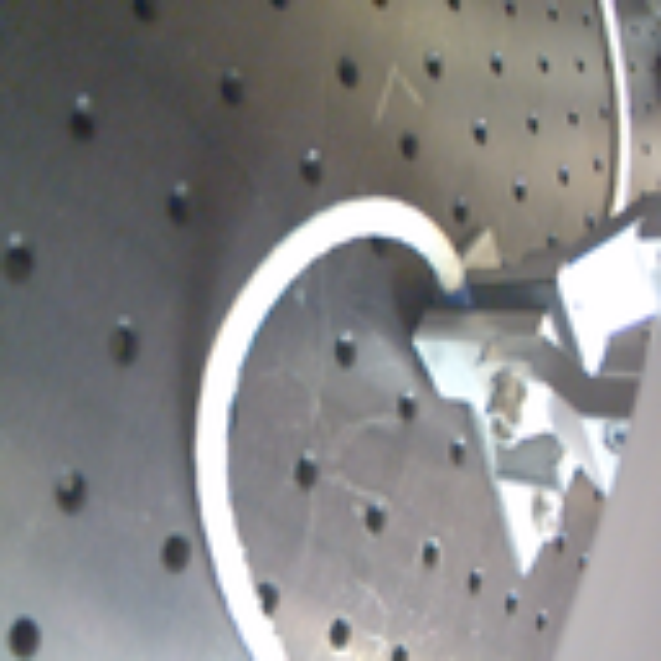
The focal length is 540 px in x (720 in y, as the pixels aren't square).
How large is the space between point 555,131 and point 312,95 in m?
0.120

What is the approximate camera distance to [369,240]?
0.143 metres

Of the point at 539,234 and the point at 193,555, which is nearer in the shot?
the point at 193,555

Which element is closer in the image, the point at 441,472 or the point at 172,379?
the point at 172,379

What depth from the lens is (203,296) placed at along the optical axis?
0.115m

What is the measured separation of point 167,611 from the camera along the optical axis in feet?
0.354

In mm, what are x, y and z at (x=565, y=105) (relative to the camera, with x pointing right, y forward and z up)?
(101, 208, 71)

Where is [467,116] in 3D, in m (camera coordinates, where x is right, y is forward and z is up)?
(0.046, 0.168, 0.052)

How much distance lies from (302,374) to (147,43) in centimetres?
6.7

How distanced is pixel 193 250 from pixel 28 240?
0.115ft

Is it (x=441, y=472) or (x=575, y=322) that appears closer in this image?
(x=575, y=322)

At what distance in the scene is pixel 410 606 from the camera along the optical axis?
5.86 inches

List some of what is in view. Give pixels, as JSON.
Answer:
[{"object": "cable", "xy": [245, 322]}]

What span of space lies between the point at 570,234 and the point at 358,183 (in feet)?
0.369

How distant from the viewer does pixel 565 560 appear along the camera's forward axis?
20.1 cm

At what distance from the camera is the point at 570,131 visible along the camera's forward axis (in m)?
0.210

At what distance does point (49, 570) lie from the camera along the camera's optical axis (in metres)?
0.094

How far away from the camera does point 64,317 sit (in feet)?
0.320
